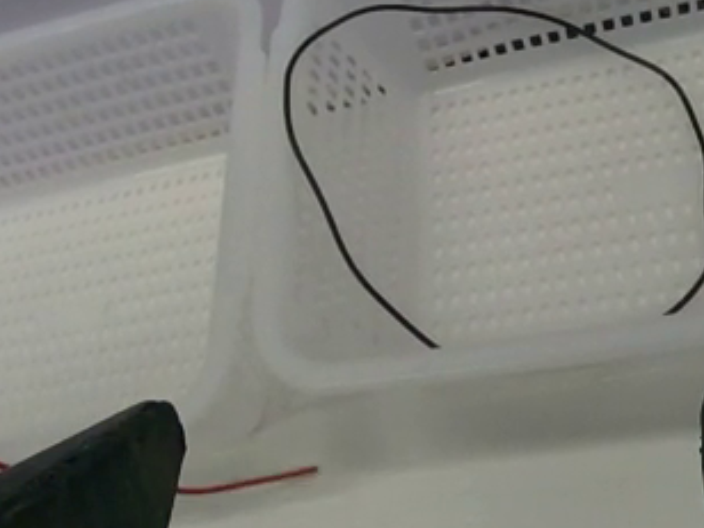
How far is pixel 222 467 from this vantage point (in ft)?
1.57

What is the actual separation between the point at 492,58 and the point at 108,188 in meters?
0.26

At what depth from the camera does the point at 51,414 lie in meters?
0.54

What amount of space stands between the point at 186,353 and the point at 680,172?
28.6 cm

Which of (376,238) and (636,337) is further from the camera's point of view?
(376,238)

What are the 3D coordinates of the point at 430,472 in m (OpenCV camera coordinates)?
(0.039, 0.101, 0.432)

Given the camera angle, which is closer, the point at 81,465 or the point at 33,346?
the point at 81,465

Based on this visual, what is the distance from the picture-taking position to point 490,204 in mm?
488

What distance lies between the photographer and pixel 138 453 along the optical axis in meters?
0.13

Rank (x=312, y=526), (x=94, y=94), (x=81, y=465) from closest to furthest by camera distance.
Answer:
1. (x=81, y=465)
2. (x=312, y=526)
3. (x=94, y=94)

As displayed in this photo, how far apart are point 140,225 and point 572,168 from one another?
26.8 centimetres

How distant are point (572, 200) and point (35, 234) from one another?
1.144ft

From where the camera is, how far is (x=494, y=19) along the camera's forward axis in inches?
19.75

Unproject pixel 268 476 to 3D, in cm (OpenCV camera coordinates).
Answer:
(-4.1, 10.9, 46.5)

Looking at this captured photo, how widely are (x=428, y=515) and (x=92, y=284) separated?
0.27 metres

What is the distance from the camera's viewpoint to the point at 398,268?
1.574ft

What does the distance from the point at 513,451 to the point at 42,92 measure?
13.68 inches

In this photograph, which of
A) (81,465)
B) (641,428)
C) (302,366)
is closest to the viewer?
(81,465)

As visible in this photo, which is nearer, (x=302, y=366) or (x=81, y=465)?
(x=81, y=465)

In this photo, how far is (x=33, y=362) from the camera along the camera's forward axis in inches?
22.04

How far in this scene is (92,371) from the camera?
53.9 centimetres

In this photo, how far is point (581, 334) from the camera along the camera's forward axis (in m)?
0.33

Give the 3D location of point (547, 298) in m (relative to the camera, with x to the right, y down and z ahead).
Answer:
(0.099, 0.017, 0.449)
